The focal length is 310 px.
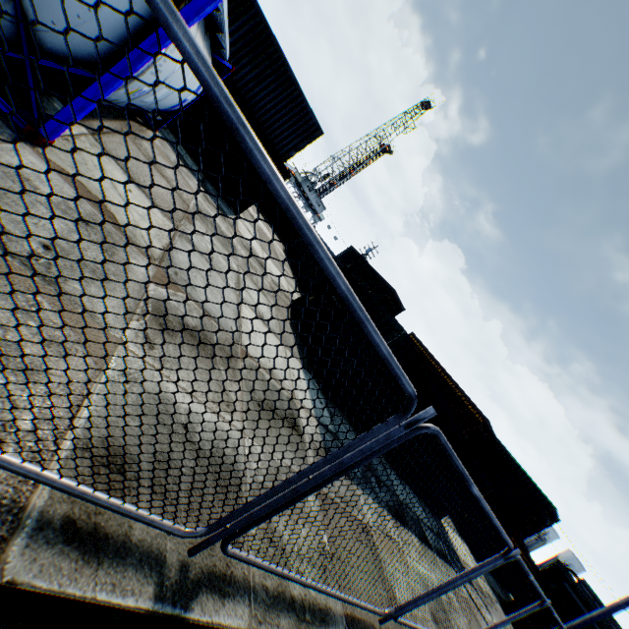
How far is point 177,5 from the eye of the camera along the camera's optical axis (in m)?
3.71

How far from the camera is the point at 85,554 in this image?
6.19ft

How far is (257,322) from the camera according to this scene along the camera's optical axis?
7.59 m

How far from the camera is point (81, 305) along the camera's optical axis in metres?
2.99

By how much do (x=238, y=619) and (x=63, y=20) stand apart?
20.1 ft

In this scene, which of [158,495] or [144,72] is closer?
[158,495]

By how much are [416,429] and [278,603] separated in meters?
2.32

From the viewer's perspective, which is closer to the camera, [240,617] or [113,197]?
[240,617]

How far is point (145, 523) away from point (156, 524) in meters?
0.07

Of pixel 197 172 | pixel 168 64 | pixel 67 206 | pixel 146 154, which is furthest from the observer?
pixel 146 154

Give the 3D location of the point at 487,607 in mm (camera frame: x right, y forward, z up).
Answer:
(7024, 12734, -11879)

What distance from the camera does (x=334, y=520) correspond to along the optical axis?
5.12m

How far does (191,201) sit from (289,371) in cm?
536

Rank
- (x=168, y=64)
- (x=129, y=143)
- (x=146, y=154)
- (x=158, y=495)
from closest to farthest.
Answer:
1. (x=158, y=495)
2. (x=168, y=64)
3. (x=129, y=143)
4. (x=146, y=154)

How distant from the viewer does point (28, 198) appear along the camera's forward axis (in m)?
3.19

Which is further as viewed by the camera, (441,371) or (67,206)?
(441,371)

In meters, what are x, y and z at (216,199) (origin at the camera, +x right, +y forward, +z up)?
(-0.39, 1.25, 0.46)

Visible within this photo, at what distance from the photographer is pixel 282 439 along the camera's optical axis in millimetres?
5137

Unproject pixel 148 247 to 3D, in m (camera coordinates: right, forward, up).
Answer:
(-0.68, 1.28, 0.27)

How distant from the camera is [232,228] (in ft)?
38.1

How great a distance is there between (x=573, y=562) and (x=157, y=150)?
328 feet

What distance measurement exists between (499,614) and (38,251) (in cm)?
2197

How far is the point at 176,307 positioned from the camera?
457cm
